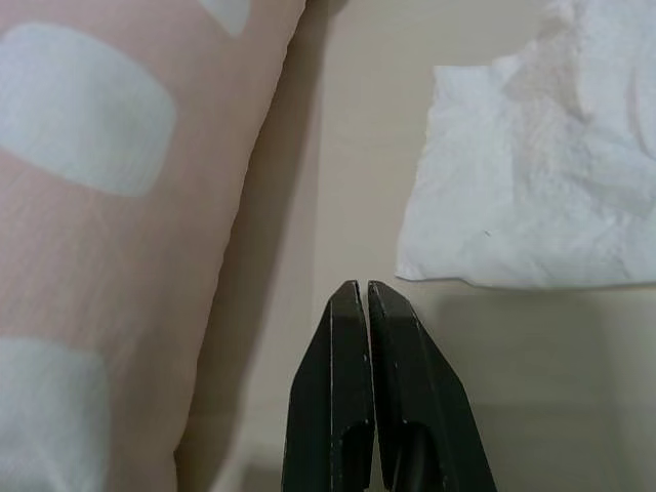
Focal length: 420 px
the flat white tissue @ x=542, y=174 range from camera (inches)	4.4
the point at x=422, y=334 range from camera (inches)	3.1
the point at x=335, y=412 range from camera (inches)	2.6
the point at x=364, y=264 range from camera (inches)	5.1
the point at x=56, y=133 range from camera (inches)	3.6
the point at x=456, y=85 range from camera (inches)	5.7
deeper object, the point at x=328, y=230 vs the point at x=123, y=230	point at x=328, y=230
